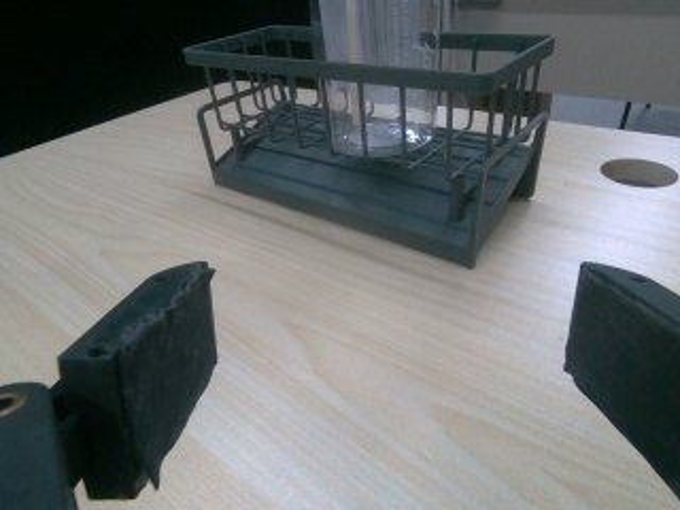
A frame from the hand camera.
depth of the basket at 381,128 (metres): 0.270
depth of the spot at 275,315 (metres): 0.245
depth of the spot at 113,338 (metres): 0.066
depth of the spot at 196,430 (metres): 0.191
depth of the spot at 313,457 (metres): 0.176
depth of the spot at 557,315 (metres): 0.224
